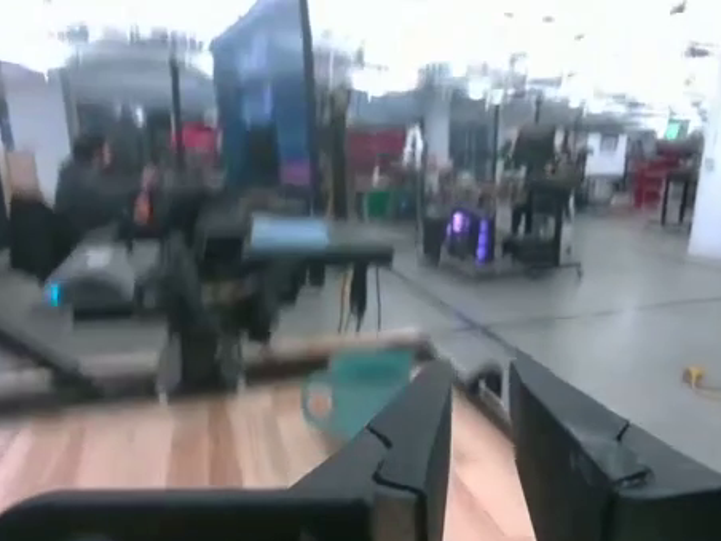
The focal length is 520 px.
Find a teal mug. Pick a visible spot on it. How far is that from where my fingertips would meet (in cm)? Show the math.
Where the fingertips would meet: pixel (479, 379), depth ~ 10.9 cm
Teal mug: pixel (351, 390), depth ~ 62.0 cm
Forward = object depth - fingertip depth = 62.0 - 10.9 = 51.1 cm
Right of the fingertips ~ -10.3 cm
Down from the fingertips ~ 10.0 cm
Total distance = sqrt(forward**2 + right**2 + down**2) = sqrt(51.1**2 + (-10.3)**2 + 10.0**2) = 53.1 cm
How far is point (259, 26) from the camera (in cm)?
111.5
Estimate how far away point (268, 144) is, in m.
1.175
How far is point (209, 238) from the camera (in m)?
0.580
